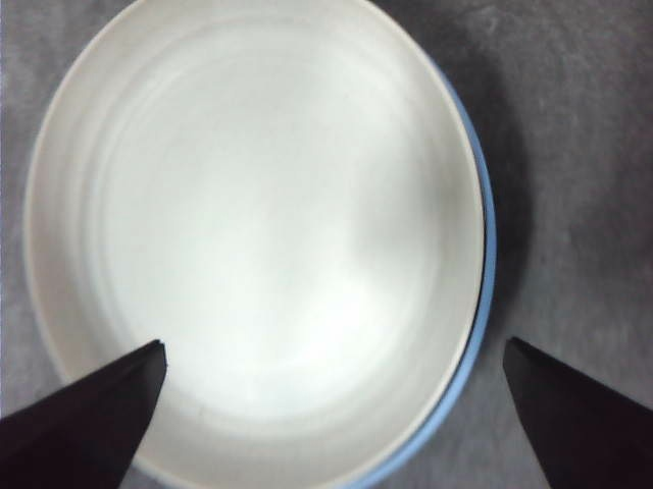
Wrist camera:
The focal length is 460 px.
[request] how far the white plate @ (255, 191) from gripper fingers
Tell me briefly.
[reply] 10.8 cm away.
